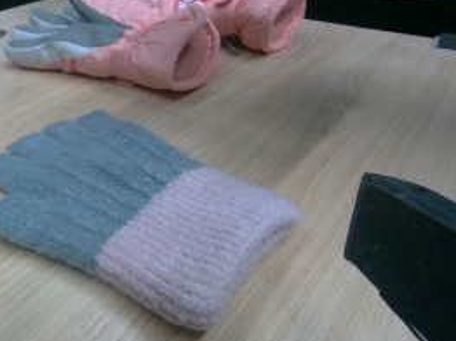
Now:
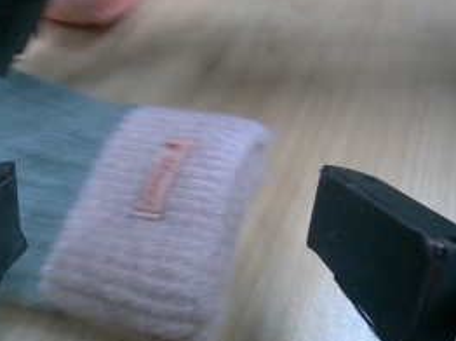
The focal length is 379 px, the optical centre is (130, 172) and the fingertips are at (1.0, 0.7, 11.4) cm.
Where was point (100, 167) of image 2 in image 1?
[156, 199]
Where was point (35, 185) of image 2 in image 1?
[102, 193]
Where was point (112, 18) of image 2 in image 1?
[187, 89]
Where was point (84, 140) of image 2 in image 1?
[149, 175]
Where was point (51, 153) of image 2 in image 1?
[122, 180]
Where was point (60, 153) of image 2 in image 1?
[127, 179]
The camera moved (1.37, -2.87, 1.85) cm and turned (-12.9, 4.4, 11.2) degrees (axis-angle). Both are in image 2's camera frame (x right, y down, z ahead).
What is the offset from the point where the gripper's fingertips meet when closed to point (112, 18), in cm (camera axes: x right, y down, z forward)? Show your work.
Same point in image 1: (187, 89)
Lens distortion: small
Without the rotation = (187, 89) rotated by (12.9, -4.4, -11.2) degrees = (134, -13)
Disparity in y = -13 − 18 = -31 px
Pixels from centre = -13 − 172 = -185 px
Depth = (focal length × move down − pixels from centre × move ahead) ÷ disparity = (379 × (-2.87) − (-185) × 1.85) ÷ (-31) = (-1087.73 − (-342.25)) ÷ (-31) = -745.48 ÷ (-31) = 24.0 cm
Right of the camera = (x − centre x) × depth ÷ focal length = (112 − 130) × 24.0 ÷ 379 = -1.1 cm
Down from the camera = (y − centre y) × depth ÷ focal length = (18 − 172) × 24.0 ÷ 379 = -9.8 cm
Offset = (right, down, depth) − fingertips = (-1.1, -9.8, 24.0) − (1.0, 0.7, 11.4) = (-2.1, -10.5, 12.6) cm
Between the fingers? no
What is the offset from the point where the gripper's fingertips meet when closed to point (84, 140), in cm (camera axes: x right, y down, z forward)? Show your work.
Same point in image 1: (149, 175)
Lens distortion: small
Without the rotation = (149, 175) rotated by (12.9, -4.4, -11.2) degrees = (112, 88)
Disparity in y = 88 − 140 = -52 px
Pixels from centre = 88 − 172 = -84 px
Depth = (focal length × move down − pixels from centre × move ahead) ÷ disparity = (379 × (-2.87) − (-84) × 1.85) ÷ (-52) = (-1087.73 − (-155.4)) ÷ (-52) = -932.33 ÷ (-52) = 17.9 cm
Right of the camera = (x − centre x) × depth ÷ focal length = (84 − 130) × 17.9 ÷ 379 = -2.2 cm
Down from the camera = (y − centre y) × depth ÷ focal length = (140 − 172) × 17.9 ÷ 379 = -1.5 cm
Offset = (right, down, depth) − fingertips = (-2.2, -1.5, 17.9) − (1.0, 0.7, 11.4) = (-3.2, -2.2, 6.5) cm
Between the fingers? no
